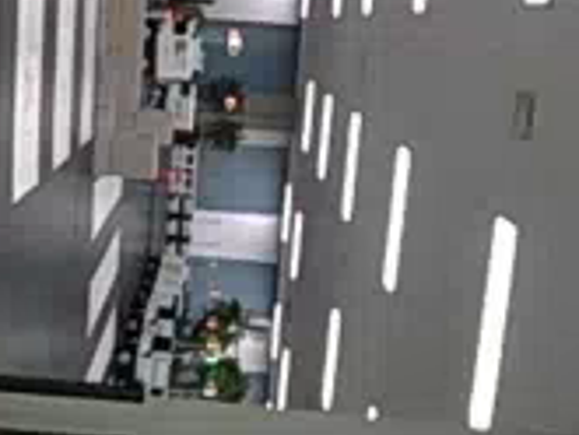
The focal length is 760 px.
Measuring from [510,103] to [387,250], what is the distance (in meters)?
2.66

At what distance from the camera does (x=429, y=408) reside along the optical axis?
18.052ft

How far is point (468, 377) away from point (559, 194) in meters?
1.52

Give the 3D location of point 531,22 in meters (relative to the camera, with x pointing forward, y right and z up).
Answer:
(4.164, 1.265, 1.042)

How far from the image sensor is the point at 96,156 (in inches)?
255.96

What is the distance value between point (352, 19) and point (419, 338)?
180.57 inches

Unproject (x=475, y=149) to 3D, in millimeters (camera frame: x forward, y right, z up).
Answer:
(4912, 1128, 438)

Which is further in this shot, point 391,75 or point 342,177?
point 342,177

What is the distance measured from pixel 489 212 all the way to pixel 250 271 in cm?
820.9

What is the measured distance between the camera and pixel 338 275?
29.479ft

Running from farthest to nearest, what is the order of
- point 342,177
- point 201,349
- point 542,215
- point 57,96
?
point 201,349, point 342,177, point 57,96, point 542,215

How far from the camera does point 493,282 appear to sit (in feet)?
14.74

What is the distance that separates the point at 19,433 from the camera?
2.35m

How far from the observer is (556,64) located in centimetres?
387.4

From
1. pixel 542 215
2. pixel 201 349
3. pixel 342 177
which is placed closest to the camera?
pixel 542 215

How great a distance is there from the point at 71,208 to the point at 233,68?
701.7cm

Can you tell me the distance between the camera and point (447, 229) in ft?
17.73

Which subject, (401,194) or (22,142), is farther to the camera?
(401,194)

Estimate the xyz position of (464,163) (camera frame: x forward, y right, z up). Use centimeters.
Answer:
(509.5, 110.3, 36.4)

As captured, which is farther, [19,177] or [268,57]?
[268,57]

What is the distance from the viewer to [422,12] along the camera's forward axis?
628.7 centimetres

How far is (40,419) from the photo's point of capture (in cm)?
298.6

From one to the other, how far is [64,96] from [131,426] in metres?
2.77
